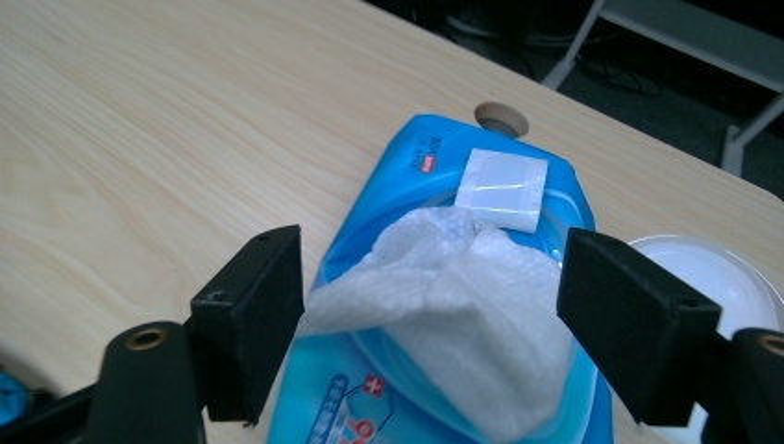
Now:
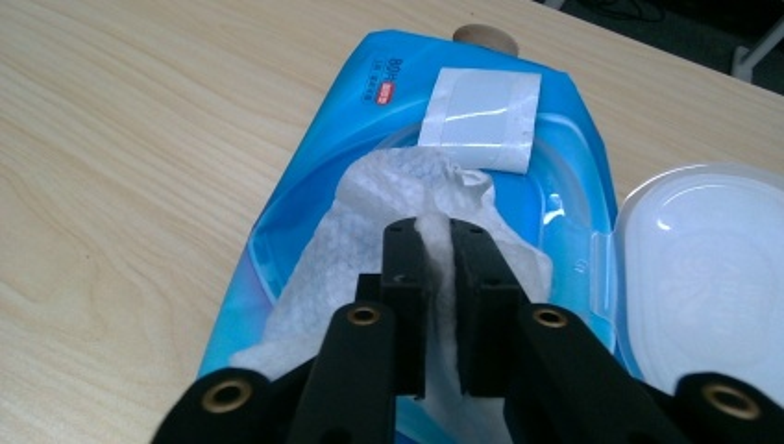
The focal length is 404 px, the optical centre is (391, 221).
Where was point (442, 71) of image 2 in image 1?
[473, 151]
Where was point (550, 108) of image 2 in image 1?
[554, 185]
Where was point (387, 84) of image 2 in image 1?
[429, 156]
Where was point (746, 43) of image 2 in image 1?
[737, 123]
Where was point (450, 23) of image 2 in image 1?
[472, 99]
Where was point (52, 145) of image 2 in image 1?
[147, 177]
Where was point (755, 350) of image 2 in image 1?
hidden
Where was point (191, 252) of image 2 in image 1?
hidden
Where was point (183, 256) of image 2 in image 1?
hidden
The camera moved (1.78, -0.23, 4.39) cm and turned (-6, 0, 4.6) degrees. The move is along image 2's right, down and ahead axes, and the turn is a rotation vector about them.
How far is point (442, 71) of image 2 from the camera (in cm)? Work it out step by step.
In image 1: (473, 151)
Lens distortion: small
Corrected for the turn = (473, 151) rotated by (6, 0, -4.6) degrees = (467, 100)
Parallax in y = 100 − 71 = 29 px
Pixels from centre = 100 − 221 = -121 px
Depth = (focal length × move down − pixels from centre × move ahead) ÷ parallax = (404 × (-0.23) − (-121) × 4.39) ÷ 29 = (-92.92 − (-531.19)) ÷ 29 = 438.27 ÷ 29 = 15.1 cm
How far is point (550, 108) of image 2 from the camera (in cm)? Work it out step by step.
In image 1: (554, 185)
Lens distortion: small
Corrected for the turn = (554, 185) rotated by (6, 0, -4.6) degrees = (552, 129)
Parallax in y = 129 − 108 = 21 px
Pixels from centre = 129 − 221 = -92 px
Depth = (focal length × move down − pixels from centre × move ahead) ÷ parallax = (404 × (-0.23) − (-92) × 4.39) ÷ 21 = (-92.92 − (-403.88)) ÷ 21 = 310.96 ÷ 21 = 14.8 cm
